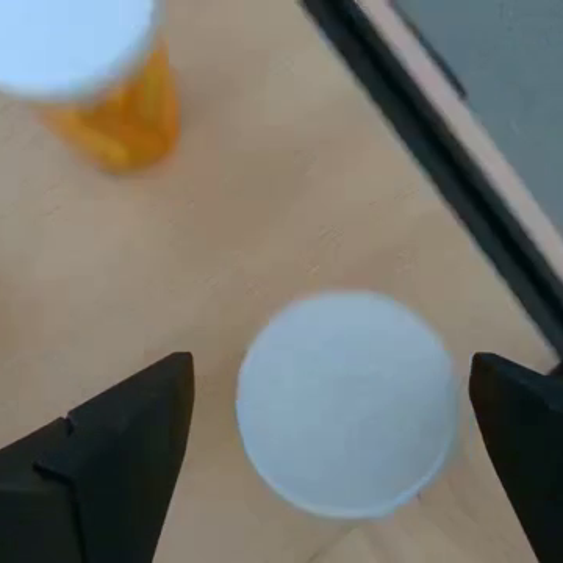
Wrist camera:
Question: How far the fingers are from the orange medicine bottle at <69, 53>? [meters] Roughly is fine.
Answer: 0.09 metres

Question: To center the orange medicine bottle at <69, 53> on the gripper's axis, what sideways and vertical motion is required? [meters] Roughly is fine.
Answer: left: 0.06 metres; up: 0.06 metres

